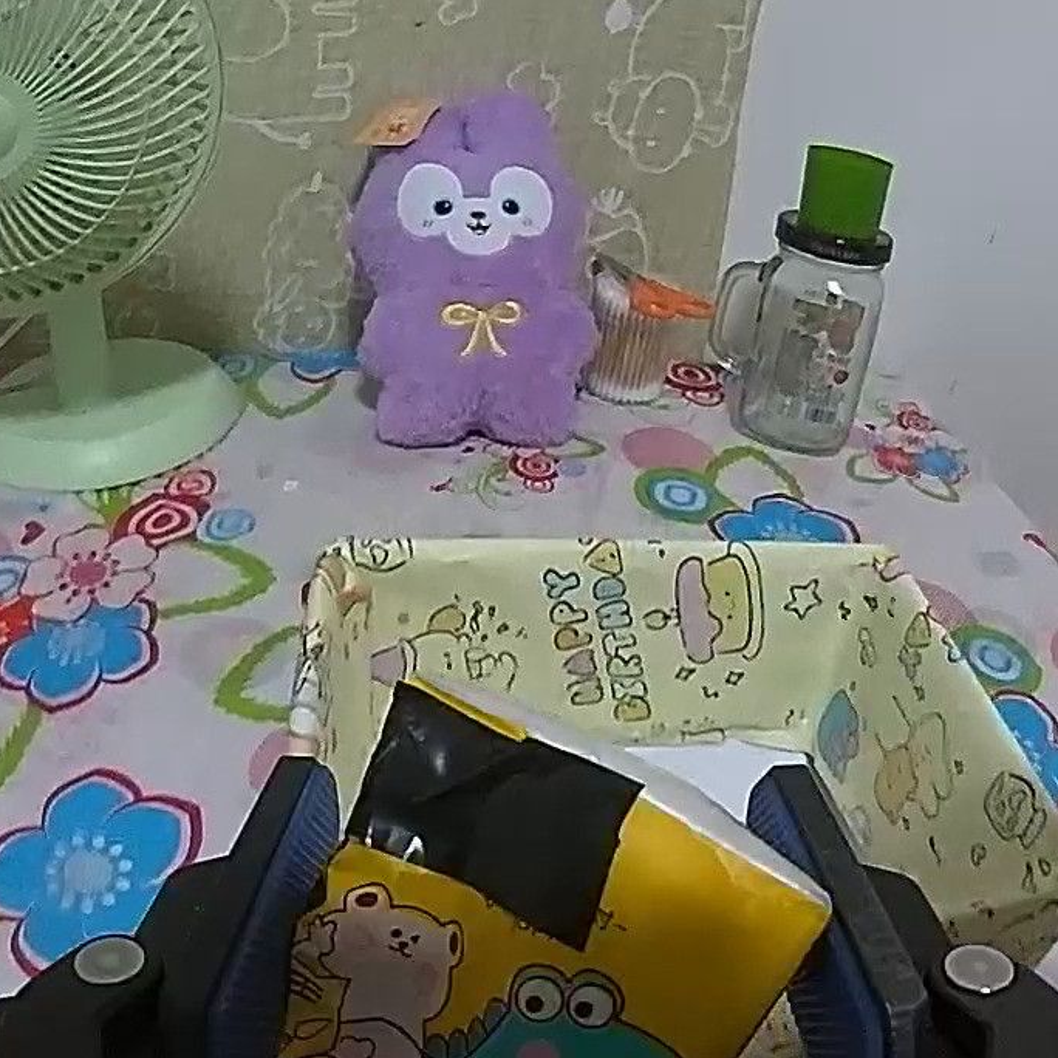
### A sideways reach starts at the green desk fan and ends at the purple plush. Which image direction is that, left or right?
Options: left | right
right

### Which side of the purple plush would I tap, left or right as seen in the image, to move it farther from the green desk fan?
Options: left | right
left

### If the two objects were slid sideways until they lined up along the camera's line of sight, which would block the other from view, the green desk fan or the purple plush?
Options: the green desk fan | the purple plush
the green desk fan

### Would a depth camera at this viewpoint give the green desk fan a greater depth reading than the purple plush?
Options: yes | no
no

